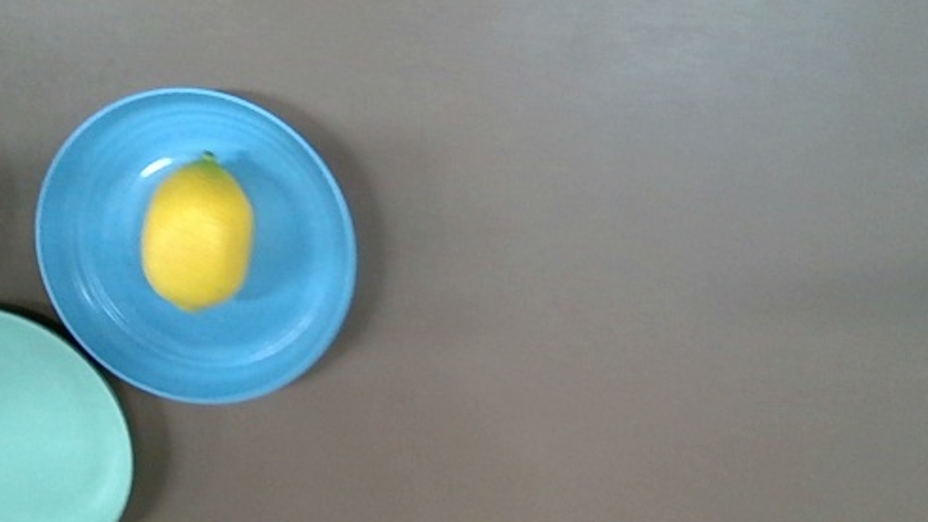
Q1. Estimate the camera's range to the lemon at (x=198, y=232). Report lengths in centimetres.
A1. 40.2

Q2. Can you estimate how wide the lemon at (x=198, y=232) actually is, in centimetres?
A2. 6.1

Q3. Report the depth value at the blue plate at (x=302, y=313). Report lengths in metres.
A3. 0.457

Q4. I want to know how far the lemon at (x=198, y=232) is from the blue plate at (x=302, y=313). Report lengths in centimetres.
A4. 8.8

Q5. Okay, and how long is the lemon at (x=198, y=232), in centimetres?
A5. 8.7

